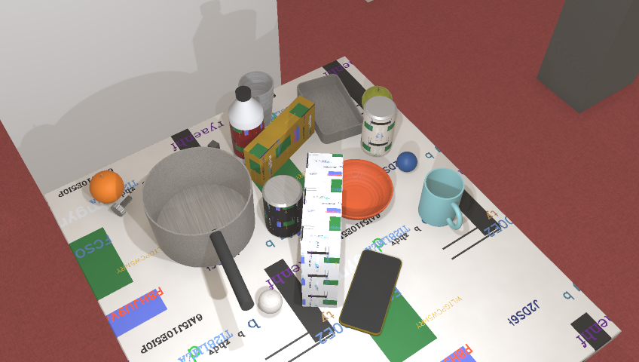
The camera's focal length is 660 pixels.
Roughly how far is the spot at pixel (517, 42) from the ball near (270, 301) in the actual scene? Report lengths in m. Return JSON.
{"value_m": 2.03}
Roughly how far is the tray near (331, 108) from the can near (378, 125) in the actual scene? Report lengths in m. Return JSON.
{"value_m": 0.19}
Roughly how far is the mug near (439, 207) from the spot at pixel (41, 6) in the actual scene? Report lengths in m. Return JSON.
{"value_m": 0.94}
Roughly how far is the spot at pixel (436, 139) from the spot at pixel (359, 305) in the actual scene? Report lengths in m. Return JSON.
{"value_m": 1.37}
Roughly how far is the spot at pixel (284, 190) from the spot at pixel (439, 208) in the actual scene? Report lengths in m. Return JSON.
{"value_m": 0.29}
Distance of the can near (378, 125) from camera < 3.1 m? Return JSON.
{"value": true}
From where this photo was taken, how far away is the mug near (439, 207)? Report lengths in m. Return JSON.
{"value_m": 1.23}
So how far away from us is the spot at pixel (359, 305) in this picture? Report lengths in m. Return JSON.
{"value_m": 1.17}
